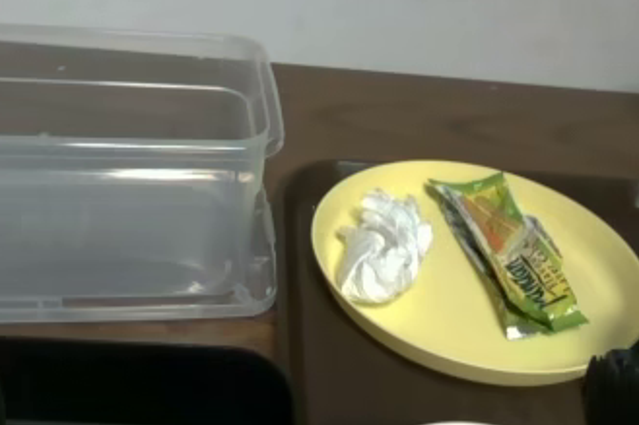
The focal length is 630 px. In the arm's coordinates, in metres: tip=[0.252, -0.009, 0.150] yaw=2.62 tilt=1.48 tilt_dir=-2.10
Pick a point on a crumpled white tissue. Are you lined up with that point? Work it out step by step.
Crumpled white tissue: pixel (379, 243)
Going straight down, the gripper lands: below the picture
Error right in the picture ≈ 0.063 m
Error up in the picture ≈ 0.205 m
Picture right, in the arm's axes = (cos(yaw), sin(yaw)) = (cos(2.62), sin(2.62)) = (-0.867, 0.498)
Picture up, in the arm's axes = (-sin(yaw), cos(yaw)) = (-0.498, -0.867)
Move = error right × picture right + error up × picture up = 0.063 × (-0.867, 0.498) + 0.205 × (-0.498, -0.867) = (-0.157, -0.146) m
Target = tip + move = (0.252, -0.009) + (-0.157, -0.146) = (0.095, -0.155) m
Length of the move = √((-0.157)² + (-0.146)²) = 0.214 m
Lined up (within 0.02 m)? 0.214 ≥ 0.02, so no
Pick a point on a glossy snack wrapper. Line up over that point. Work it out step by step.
Glossy snack wrapper: pixel (505, 255)
Going straight down, the gripper lands: below the picture
Error right in the picture ≈ 0.138 m
Error up in the picture ≈ 0.214 m
Picture right, in the arm's axes = (cos(yaw), sin(yaw)) = (cos(2.62), sin(2.62)) = (-0.867, 0.498)
Picture up, in the arm's axes = (-sin(yaw), cos(yaw)) = (-0.498, -0.867)
Move = error right × picture right + error up × picture up = 0.138 × (-0.867, 0.498) + 0.214 × (-0.498, -0.867) = (-0.226, -0.117) m
Target = tip + move = (0.252, -0.009) + (-0.226, -0.117) = (0.026, -0.126) m
Length of the move = √((-0.226)² + (-0.117)²) = 0.254 m
Lined up to begin with (within 0.02 m)? 0.254 ≥ 0.02, so no
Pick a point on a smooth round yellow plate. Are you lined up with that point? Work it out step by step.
Smooth round yellow plate: pixel (597, 323)
Going straight down, the gripper lands: below the picture
Error right in the picture ≈ 0.178 m
Error up in the picture ≈ 0.175 m
Picture right, in the arm's axes = (cos(yaw), sin(yaw)) = (cos(2.62), sin(2.62)) = (-0.867, 0.498)
Picture up, in the arm's axes = (-sin(yaw), cos(yaw)) = (-0.498, -0.867)
Move = error right × picture right + error up × picture up = 0.178 × (-0.867, 0.498) + 0.175 × (-0.498, -0.867) = (-0.241, -0.063) m
Target = tip + move = (0.252, -0.009) + (-0.241, -0.063) = (0.011, -0.072) m
Length of the move = √((-0.241)² + (-0.063)²) = 0.249 m
Lined up (within 0.02 m)? 0.249 ≥ 0.02, so no
